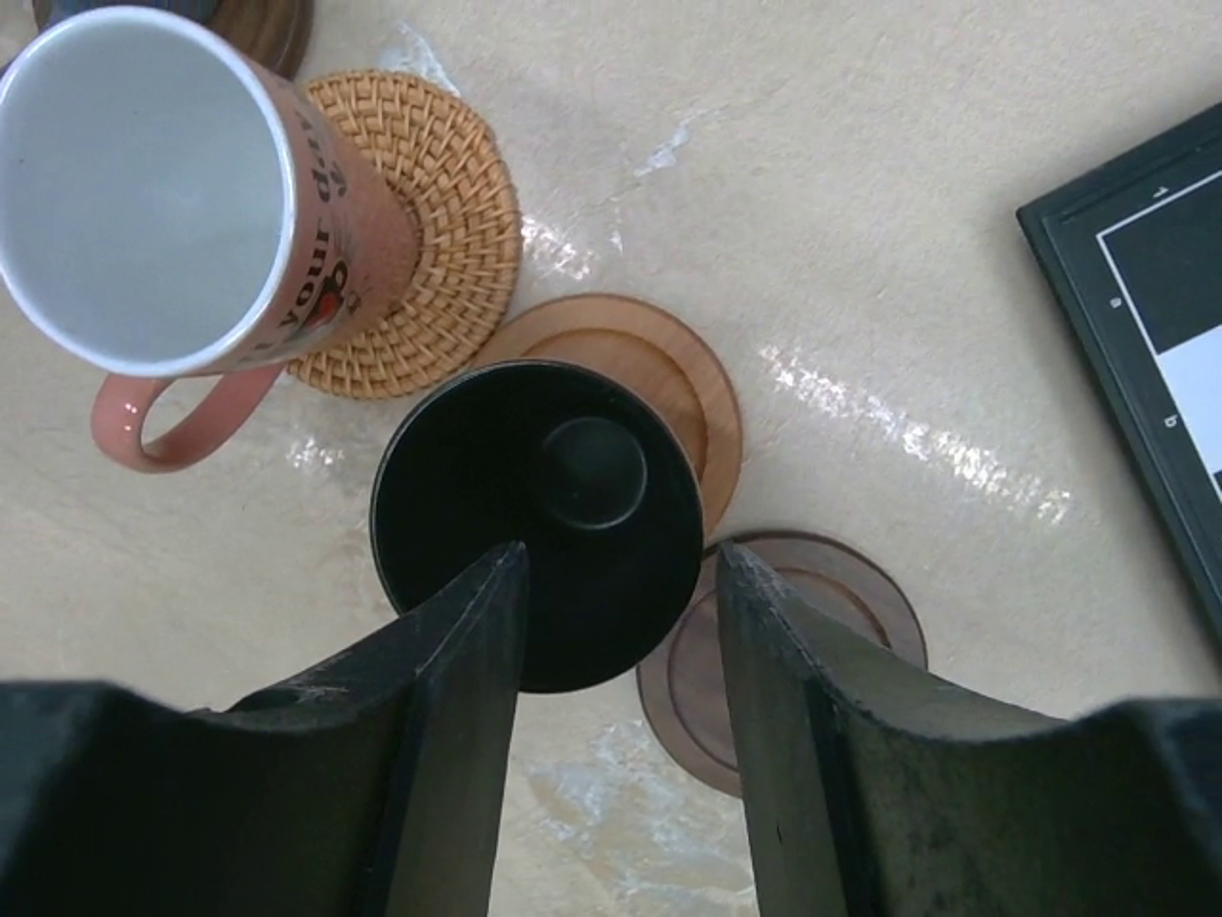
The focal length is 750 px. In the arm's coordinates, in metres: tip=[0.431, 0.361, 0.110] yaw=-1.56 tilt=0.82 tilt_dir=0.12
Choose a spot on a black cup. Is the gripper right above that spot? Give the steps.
Black cup: at (545, 457)
Where the gripper would land: (646, 520)
Gap right in the picture ≈ -0.032 m
Gap up in the picture ≈ 0.016 m
Picture right, in the arm's axes = (cos(yaw), sin(yaw)) = (cos(-1.56), sin(-1.56)) = (0.011, -1.000)
Picture up, in the arm's axes = (-sin(yaw), cos(yaw)) = (1.000, 0.011)
Move = gap right * picture right + gap up * picture up = -0.032 * (0.011, -1.000) + 0.016 * (1.000, 0.011) = (0.016, 0.032) m
Target = tip + move = (0.431, 0.361) + (0.016, 0.032) = (0.447, 0.393) m
Distance to move = sqrt(0.016^2 + 0.032^2) = 0.036 m
Lined up (within 0.02 m)? 0.036 >= 0.02, so no
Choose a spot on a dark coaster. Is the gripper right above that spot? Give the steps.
Dark coaster: at (680, 679)
Where the gripper would land: (646, 520)
Gap right in the picture ≈ 0.008 m
Gap up in the picture ≈ -0.054 m
Picture right, in the arm's axes = (cos(yaw), sin(yaw)) = (cos(-1.56), sin(-1.56)) = (0.011, -1.000)
Picture up, in the arm's axes = (-sin(yaw), cos(yaw)) = (1.000, 0.011)
Move = gap right * picture right + gap up * picture up = 0.008 * (0.011, -1.000) + (-0.054) * (1.000, 0.011) = (-0.054, -0.009) m
Target = tip + move = (0.431, 0.361) + (-0.054, -0.009) = (0.377, 0.352) m
Distance to move = sqrt((-0.054)^2 + (-0.009)^2) = 0.055 m
Lined up (within 0.02 m)? 0.055 >= 0.02, so no
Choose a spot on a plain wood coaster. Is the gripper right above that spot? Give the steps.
Plain wood coaster: at (617, 335)
Where the gripper would land: (646, 520)
Gap right in the picture ≈ -0.010 m
Gap up in the picture ≈ 0.053 m
Picture right, in the arm's axes = (cos(yaw), sin(yaw)) = (cos(-1.56), sin(-1.56)) = (0.011, -1.000)
Picture up, in the arm's axes = (-sin(yaw), cos(yaw)) = (1.000, 0.011)
Move = gap right * picture right + gap up * picture up = -0.010 * (0.011, -1.000) + 0.053 * (1.000, 0.011) = (0.053, 0.011) m
Target = tip + move = (0.431, 0.361) + (0.053, 0.011) = (0.484, 0.372) m
Distance to move = sqrt(0.053^2 + 0.011^2) = 0.054 m
Lined up (within 0.02 m)? 0.054 >= 0.02, so no
